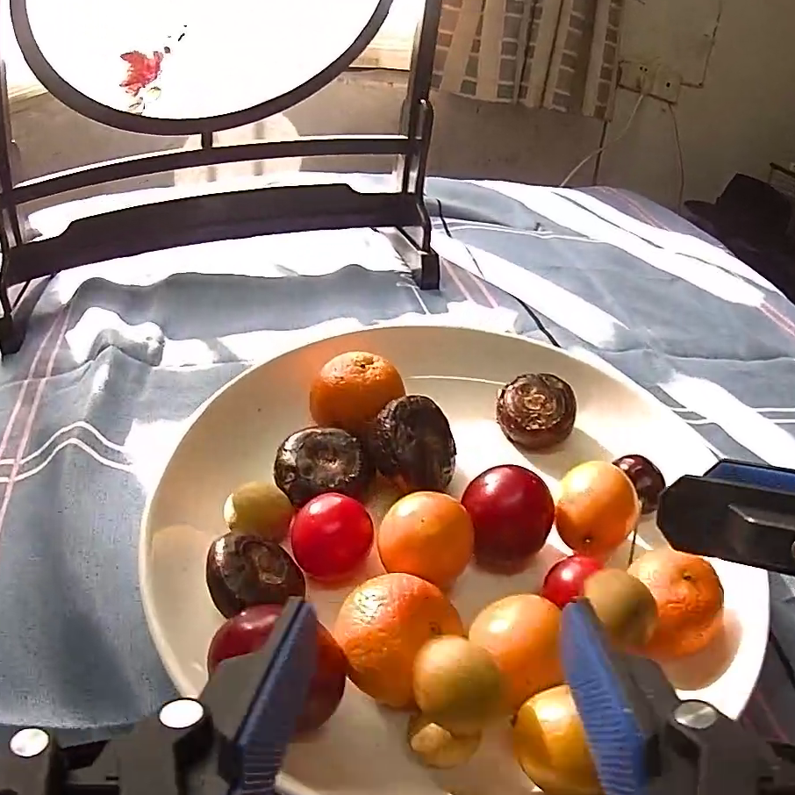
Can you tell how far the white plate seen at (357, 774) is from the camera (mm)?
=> Roughly 147 millimetres.
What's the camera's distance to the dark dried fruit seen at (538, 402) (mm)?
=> Roughly 265 millimetres.
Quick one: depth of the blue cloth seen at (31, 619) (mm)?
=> Roughly 169 millimetres.
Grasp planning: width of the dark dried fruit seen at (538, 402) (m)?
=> Roughly 0.040 metres.
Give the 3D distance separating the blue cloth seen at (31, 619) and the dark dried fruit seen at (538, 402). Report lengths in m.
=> Roughly 0.256 metres.
